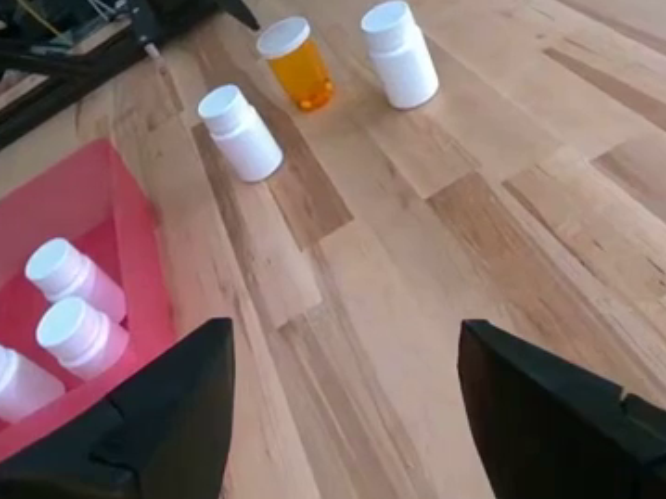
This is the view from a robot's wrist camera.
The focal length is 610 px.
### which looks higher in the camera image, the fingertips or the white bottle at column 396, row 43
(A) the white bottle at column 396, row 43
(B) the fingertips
(A) the white bottle at column 396, row 43

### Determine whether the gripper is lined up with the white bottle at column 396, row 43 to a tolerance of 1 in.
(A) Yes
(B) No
(B) No

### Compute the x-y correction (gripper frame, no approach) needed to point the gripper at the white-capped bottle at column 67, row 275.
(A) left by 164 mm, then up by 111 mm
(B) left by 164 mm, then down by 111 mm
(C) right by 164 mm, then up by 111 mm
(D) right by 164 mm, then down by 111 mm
(B) left by 164 mm, then down by 111 mm

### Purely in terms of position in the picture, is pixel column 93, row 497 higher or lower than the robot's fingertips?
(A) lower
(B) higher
(A) lower

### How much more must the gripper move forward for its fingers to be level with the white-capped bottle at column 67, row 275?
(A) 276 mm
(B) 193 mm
(A) 276 mm

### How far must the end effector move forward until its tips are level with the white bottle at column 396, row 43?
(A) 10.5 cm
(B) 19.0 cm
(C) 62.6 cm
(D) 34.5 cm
(D) 34.5 cm

